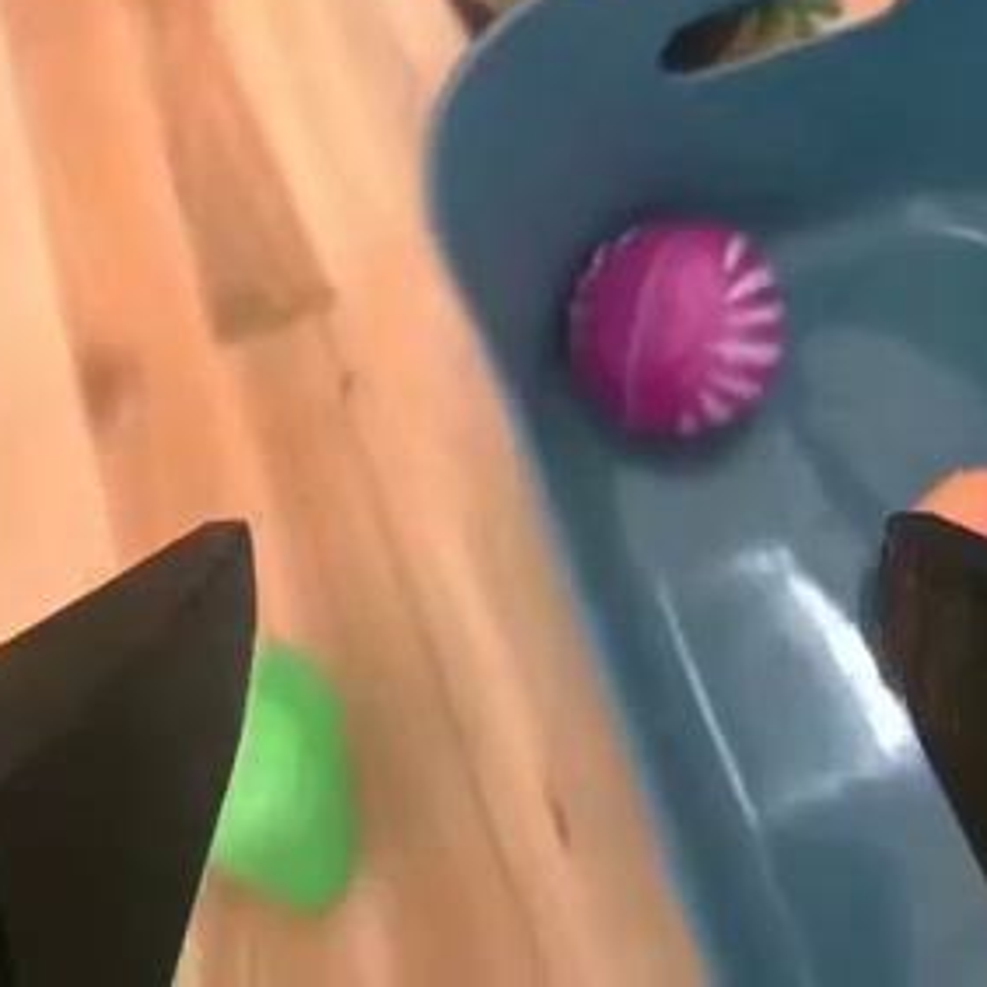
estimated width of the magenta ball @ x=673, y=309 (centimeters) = 5.2
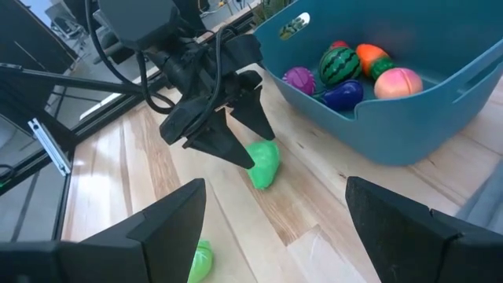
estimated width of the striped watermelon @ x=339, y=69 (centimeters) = 5.8
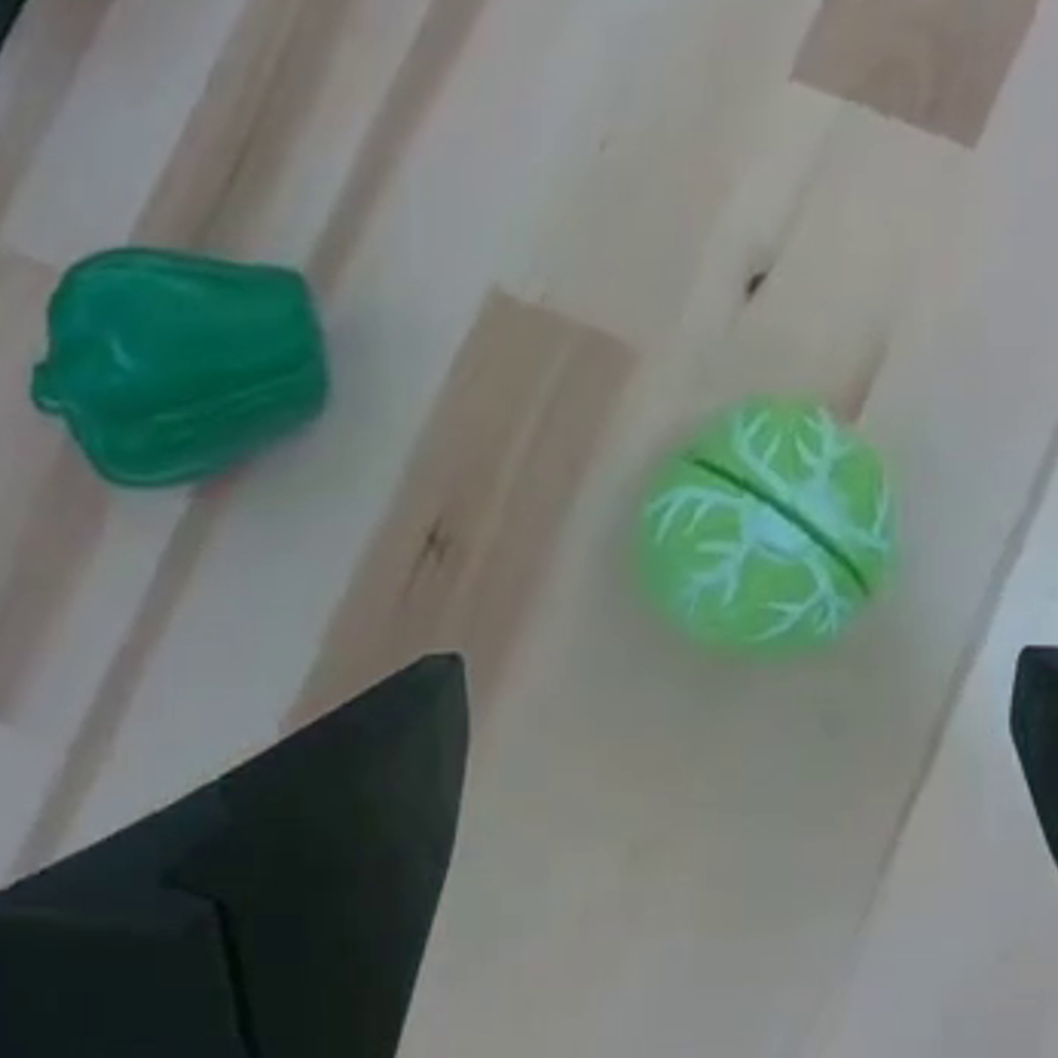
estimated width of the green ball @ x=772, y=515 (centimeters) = 4.3
